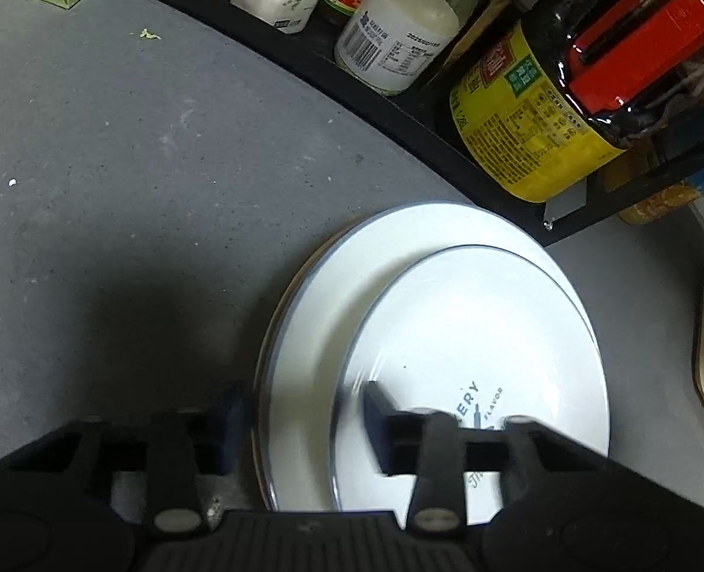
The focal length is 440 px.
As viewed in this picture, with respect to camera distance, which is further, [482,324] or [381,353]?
[482,324]

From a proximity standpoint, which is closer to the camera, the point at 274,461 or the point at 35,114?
the point at 274,461

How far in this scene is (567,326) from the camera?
0.701 feet

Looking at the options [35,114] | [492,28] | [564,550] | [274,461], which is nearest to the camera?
[564,550]

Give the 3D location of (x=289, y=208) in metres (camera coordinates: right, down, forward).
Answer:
(-0.032, -0.040, 0.226)

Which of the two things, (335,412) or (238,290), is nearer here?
(335,412)

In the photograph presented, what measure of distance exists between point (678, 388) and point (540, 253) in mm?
321

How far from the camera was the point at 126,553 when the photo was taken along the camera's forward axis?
47mm

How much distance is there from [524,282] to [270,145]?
0.495 ft

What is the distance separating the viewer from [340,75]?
0.798 feet

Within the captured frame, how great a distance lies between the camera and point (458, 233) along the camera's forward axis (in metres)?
0.204

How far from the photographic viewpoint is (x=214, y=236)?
20.5 cm

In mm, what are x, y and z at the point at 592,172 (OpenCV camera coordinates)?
(149, -69, 238)

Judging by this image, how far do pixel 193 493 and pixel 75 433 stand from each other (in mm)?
38

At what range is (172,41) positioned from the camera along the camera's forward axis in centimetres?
22.0

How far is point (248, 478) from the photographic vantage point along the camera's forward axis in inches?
6.87

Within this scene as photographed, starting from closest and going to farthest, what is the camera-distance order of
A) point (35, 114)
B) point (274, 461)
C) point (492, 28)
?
point (274, 461), point (35, 114), point (492, 28)

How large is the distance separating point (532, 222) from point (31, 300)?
0.293 meters

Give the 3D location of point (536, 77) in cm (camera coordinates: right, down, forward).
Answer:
(9.9, -10.8, 20.0)

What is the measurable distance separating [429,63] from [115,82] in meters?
0.181

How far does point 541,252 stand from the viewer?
0.748 feet

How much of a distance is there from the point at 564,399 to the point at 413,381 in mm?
96

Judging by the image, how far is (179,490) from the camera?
0.214 ft
